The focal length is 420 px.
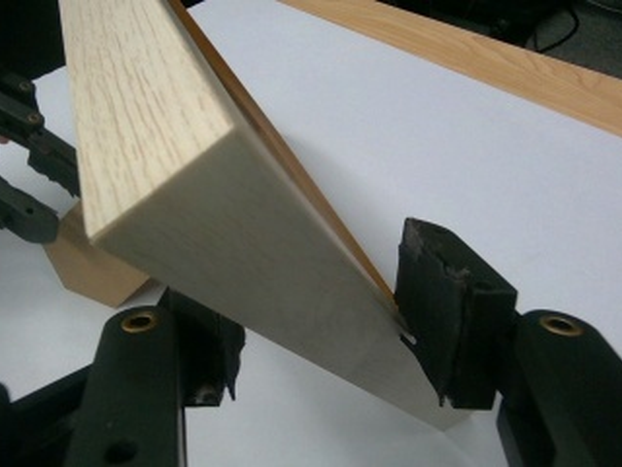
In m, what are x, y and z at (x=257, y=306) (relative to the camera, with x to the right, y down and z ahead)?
(-0.009, 0.012, 0.071)

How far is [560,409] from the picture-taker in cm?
5.6

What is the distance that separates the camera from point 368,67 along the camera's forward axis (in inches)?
15.77

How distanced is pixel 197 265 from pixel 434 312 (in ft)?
0.157

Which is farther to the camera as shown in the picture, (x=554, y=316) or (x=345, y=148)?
(x=345, y=148)

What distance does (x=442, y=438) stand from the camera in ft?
0.642

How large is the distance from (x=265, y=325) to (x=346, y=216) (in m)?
0.214

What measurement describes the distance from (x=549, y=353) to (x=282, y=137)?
12.03 inches

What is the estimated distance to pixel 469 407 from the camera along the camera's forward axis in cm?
8.0

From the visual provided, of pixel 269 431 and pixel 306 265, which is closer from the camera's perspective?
pixel 306 265

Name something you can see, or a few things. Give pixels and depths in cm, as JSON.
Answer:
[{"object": "white table sheet", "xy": [475, 146], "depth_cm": 31.5}]

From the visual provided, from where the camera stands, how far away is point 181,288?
0.200 ft

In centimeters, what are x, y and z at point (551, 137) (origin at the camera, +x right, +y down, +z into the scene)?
(17.1, -6.9, 31.3)

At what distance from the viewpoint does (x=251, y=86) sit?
0.403 metres

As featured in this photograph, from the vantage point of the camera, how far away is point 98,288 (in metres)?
0.253

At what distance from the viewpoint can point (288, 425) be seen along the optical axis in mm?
205

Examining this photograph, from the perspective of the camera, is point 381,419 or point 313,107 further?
point 313,107

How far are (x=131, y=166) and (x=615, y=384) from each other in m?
0.070
